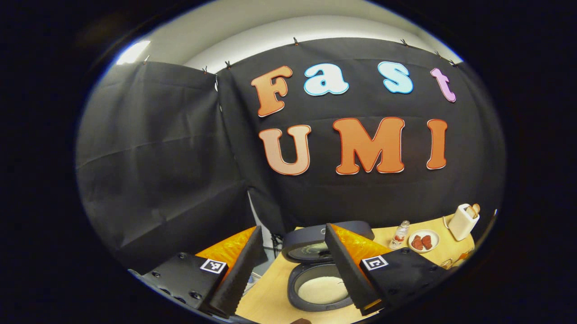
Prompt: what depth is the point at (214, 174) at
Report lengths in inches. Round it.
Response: 31 in.

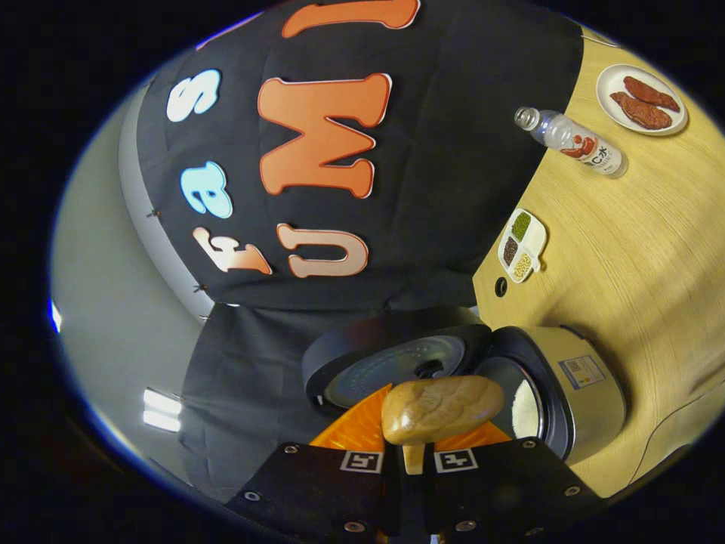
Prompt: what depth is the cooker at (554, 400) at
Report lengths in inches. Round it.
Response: 6 in.

